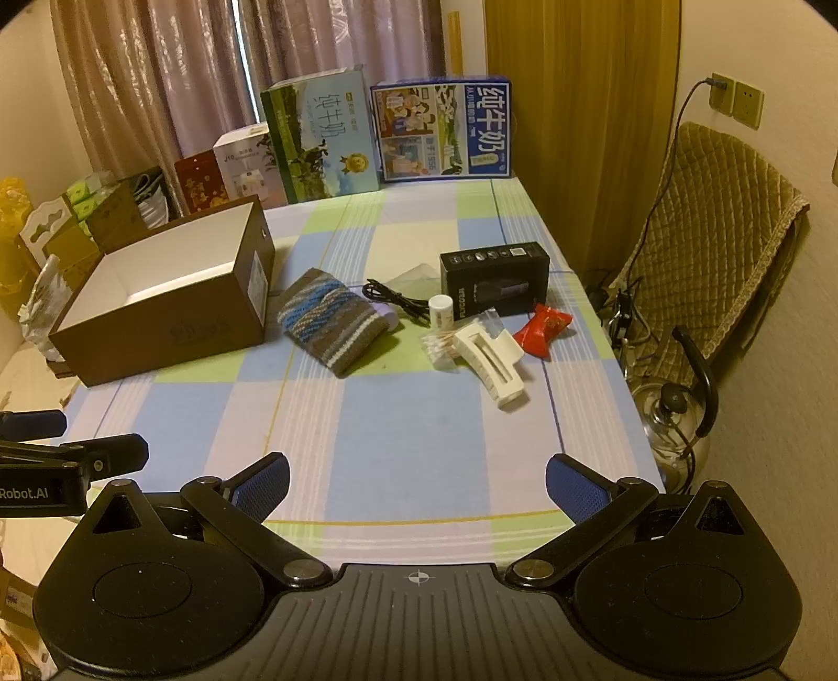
How far off is the bench located at (419, 419) from the red sachet located at (545, 325) in m? A rough figure will do. Reply in plain English. Looks like 0.19 m.
Please identify which of the knitted pouch located at (331, 320) and the bench located at (419, 419) is nearest the camera. Reply in plain English. Looks like the bench.
teleop here, will the knitted pouch located at (331, 320) fit between the pads at 0.17 m open? Yes
How far does the camera sit from the small white bottle located at (441, 309) in m? A rough figure will do. Reply in plain English. The camera is 0.45 m from the small white bottle located at (441, 309).
Straight-line distance, the black carton located at (495, 278) to the open cardboard box located at (168, 325) in m? A rough figure will do. Reply in plain English. Around 0.44 m, point to point.
